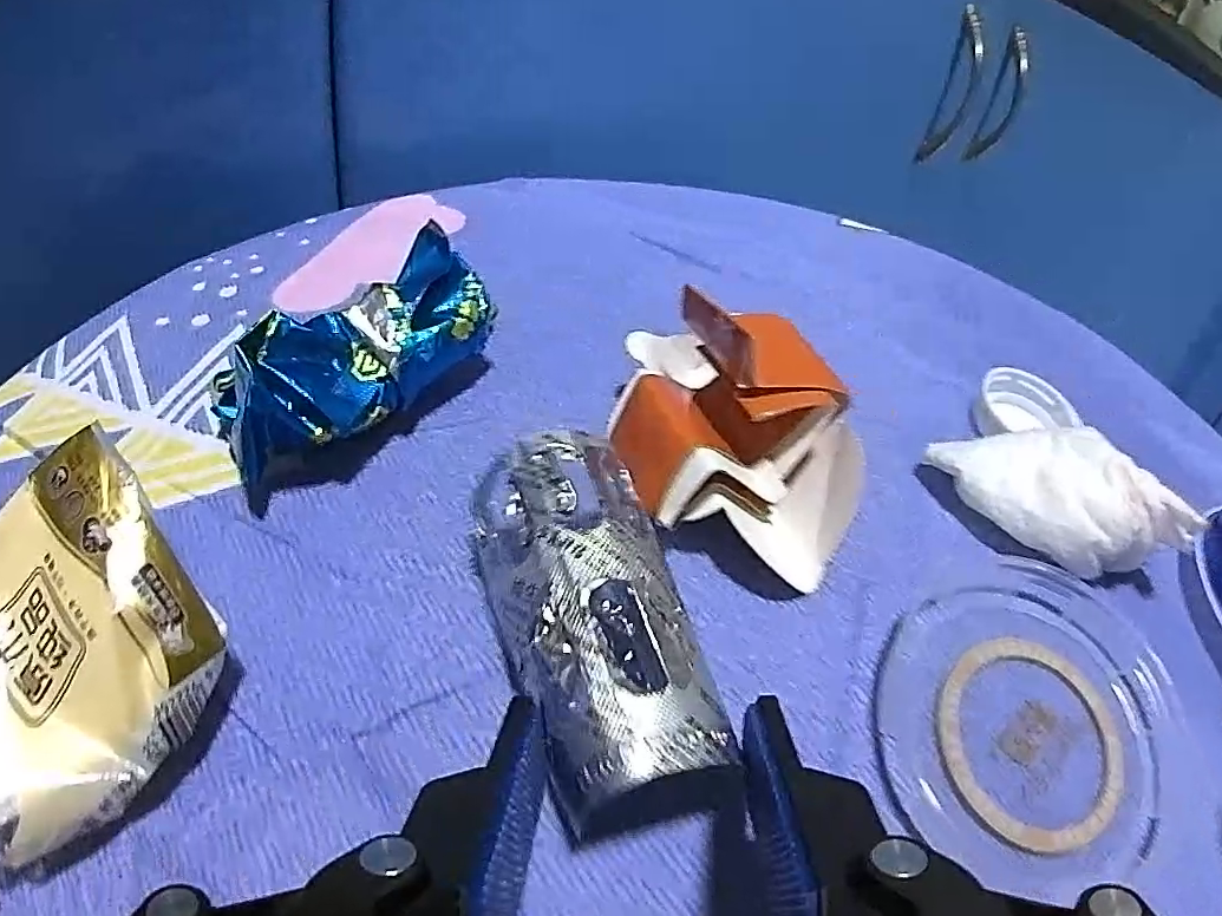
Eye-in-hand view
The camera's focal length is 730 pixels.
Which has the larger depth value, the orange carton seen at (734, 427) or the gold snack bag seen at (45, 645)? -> orange carton
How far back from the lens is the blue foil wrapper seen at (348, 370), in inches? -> 6.0
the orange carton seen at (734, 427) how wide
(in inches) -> 2.3
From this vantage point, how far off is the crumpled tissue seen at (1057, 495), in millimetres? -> 172
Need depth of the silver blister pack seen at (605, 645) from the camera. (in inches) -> 4.8
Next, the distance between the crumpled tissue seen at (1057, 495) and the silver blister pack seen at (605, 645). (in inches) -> 5.2
